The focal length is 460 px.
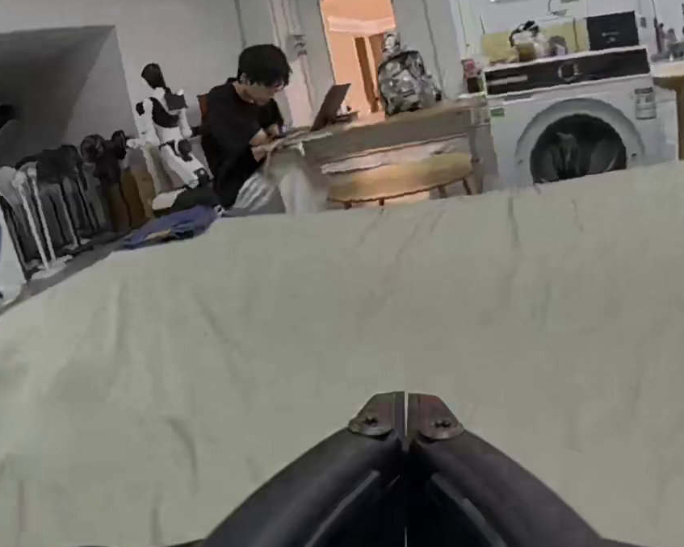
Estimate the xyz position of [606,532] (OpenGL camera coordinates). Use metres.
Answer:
(0.173, -0.190, -0.255)

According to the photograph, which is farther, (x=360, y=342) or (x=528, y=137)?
(x=528, y=137)

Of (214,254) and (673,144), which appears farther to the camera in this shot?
(673,144)

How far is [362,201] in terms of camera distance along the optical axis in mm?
1875

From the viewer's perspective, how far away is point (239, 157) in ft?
6.34

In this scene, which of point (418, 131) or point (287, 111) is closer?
point (418, 131)

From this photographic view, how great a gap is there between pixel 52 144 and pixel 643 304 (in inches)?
281.37

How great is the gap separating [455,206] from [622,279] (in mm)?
499

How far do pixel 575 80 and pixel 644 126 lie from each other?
0.29 metres

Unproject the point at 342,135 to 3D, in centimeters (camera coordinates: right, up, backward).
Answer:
(-0.3, 55.3, -178.7)

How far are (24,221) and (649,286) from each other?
4970 millimetres

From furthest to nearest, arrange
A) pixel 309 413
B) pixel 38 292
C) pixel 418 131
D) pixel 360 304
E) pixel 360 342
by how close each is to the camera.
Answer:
pixel 38 292
pixel 418 131
pixel 360 304
pixel 360 342
pixel 309 413

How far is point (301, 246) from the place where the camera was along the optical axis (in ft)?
3.20

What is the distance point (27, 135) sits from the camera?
550.1 centimetres

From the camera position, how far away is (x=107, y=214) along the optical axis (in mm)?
4931

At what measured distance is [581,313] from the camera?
0.49m

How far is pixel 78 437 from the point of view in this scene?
0.50 meters

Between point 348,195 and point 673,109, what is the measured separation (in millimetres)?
1350

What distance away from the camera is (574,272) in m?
0.58

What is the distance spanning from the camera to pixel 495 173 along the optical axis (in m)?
1.61

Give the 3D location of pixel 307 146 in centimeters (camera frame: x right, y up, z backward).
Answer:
(-15.2, 52.6, -186.8)

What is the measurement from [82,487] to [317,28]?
705.8 centimetres

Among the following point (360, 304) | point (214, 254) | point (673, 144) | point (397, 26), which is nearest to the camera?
point (360, 304)
